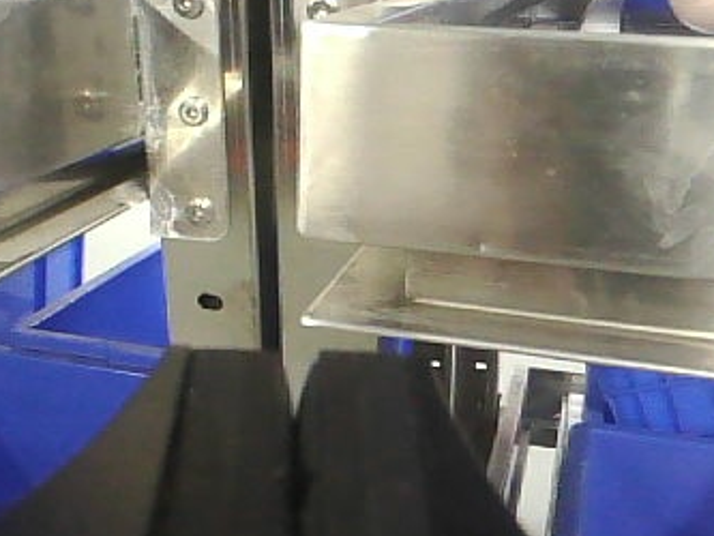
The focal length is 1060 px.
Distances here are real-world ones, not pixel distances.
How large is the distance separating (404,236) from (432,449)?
0.24m

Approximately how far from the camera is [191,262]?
507 millimetres

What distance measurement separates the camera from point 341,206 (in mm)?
337

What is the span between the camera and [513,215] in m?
0.33

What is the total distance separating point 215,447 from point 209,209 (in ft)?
1.35

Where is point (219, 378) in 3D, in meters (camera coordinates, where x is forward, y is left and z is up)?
(0.109, 0.014, -0.011)

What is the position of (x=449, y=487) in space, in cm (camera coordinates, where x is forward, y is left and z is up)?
(8.8, -0.7, -1.8)

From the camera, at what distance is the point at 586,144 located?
1.034 ft

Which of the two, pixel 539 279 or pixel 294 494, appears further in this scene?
pixel 539 279

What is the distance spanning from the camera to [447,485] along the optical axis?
0.09 meters

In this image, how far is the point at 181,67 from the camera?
0.47m

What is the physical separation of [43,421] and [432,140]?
0.70 m

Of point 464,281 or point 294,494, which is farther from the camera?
point 464,281

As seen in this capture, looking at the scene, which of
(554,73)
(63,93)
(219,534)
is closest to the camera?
(219,534)

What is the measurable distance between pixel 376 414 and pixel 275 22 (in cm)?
37.9

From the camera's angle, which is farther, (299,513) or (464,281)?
(464,281)

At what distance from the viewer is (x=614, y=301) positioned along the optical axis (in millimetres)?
332

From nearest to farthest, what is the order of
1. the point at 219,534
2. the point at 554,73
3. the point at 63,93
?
the point at 219,534 → the point at 554,73 → the point at 63,93

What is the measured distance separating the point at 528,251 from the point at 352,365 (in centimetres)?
22.6

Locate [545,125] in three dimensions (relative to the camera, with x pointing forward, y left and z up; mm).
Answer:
(316, -55, 42)

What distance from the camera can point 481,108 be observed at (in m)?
0.32

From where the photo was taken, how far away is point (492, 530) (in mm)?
84
